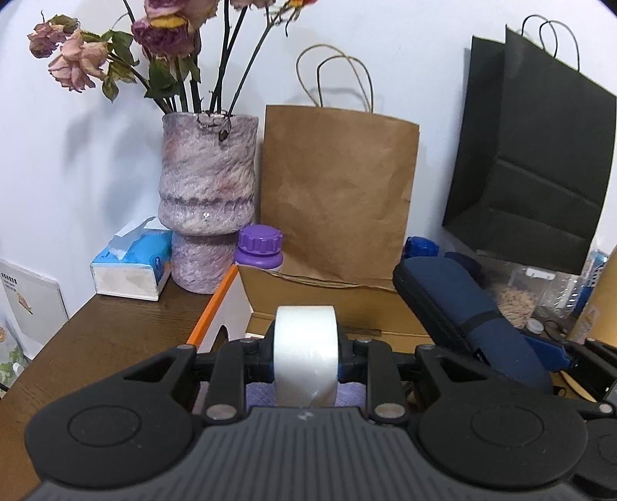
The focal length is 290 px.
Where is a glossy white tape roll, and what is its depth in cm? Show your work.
Position in the image: (305, 331)
Edge pixels: (273, 356), (338, 356)
Size in pixels = 338 − 273 = 65 px
True size ≈ 2.3 cm
Distance from the camera = focal length × true size / size in pixels = 290 × 2.3 / 65 = 10.3 cm
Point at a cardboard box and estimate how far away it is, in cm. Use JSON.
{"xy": [245, 303], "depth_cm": 33.2}
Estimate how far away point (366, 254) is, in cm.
37.5
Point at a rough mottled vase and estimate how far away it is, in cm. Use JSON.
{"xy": [206, 188], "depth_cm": 30.6}
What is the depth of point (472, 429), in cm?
4.7
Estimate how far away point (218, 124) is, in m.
0.277
